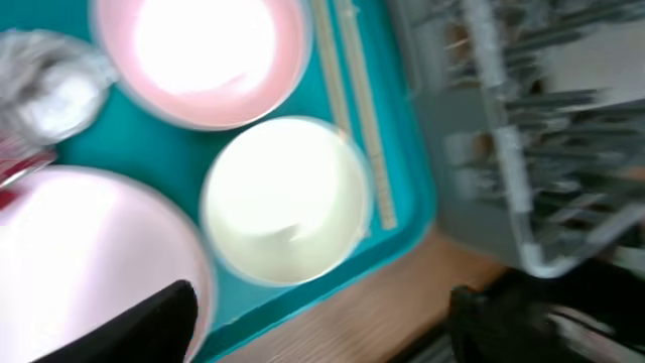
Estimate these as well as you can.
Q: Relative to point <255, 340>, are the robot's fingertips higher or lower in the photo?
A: The robot's fingertips are higher in the photo.
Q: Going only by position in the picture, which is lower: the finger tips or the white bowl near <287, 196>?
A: In the picture, the finger tips appear lower than the white bowl near <287, 196>.
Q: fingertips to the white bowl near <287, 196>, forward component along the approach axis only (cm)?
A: 15.6 centimeters more.
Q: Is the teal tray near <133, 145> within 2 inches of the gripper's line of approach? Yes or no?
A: no
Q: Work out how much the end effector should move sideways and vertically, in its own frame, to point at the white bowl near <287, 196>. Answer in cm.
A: Move 2.7 centimeters to the left and 5.1 centimeters down.
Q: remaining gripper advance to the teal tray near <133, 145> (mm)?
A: Roughly 152 millimeters.
